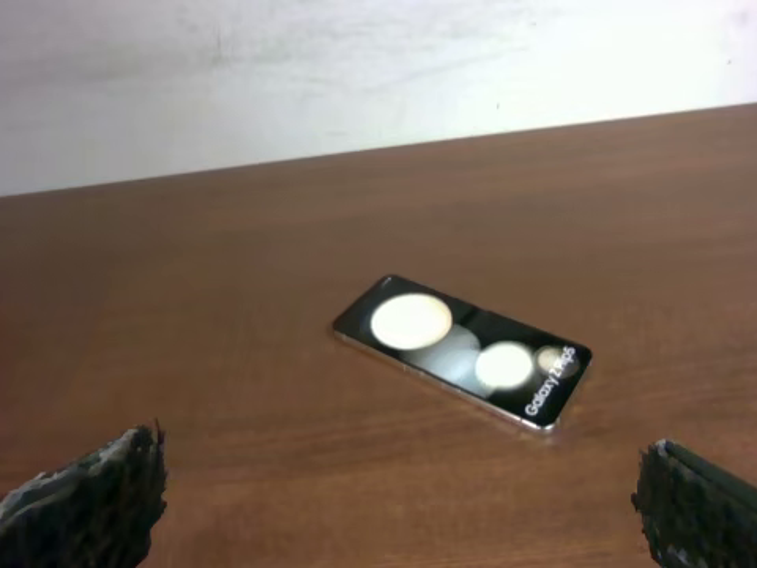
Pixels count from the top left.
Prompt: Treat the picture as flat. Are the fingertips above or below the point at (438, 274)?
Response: below

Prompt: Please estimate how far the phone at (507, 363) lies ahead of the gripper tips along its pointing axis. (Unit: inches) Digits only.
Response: 7.6

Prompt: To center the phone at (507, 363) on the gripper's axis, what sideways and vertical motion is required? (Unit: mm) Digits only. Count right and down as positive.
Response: (+60, +111)

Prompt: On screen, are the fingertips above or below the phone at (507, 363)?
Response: below

